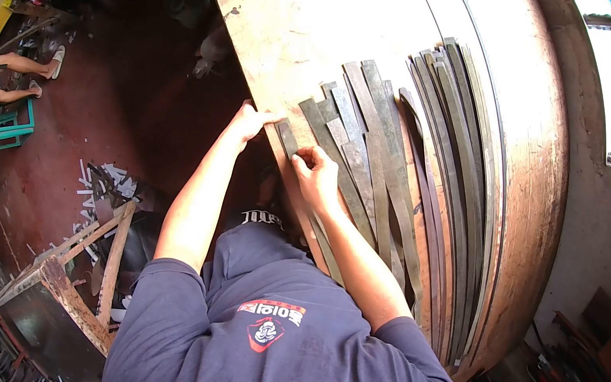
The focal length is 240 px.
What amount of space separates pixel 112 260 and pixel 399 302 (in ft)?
3.790

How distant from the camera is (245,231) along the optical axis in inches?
21.89

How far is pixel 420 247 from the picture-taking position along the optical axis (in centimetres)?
60.1

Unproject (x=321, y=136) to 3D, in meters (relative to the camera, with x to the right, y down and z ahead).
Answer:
(0.033, -0.111, 0.482)

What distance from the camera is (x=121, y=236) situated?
96.2cm

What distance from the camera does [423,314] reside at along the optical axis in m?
0.697

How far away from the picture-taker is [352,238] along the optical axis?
1.346 ft

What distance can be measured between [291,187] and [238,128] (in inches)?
6.71

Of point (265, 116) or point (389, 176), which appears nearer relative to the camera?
point (265, 116)

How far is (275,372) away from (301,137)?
1.356 feet

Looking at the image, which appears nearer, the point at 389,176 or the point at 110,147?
the point at 389,176

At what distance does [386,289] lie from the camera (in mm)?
367

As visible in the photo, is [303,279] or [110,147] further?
[110,147]

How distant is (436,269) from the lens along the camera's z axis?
2.101 ft

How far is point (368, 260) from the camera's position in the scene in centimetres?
39.3

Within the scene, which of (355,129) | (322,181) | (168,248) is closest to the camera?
(168,248)

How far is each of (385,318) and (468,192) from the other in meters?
0.418

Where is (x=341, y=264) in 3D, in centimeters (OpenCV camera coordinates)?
(6.4, 12.9, 41.7)

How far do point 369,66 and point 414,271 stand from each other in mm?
528

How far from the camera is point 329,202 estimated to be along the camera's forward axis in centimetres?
43.0

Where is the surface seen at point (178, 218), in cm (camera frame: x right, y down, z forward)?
(-18.7, 3.8, 32.4)

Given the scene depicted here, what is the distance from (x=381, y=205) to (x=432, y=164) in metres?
0.171

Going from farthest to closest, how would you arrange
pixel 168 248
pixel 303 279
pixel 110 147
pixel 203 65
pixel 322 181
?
pixel 110 147 > pixel 203 65 > pixel 322 181 > pixel 303 279 > pixel 168 248
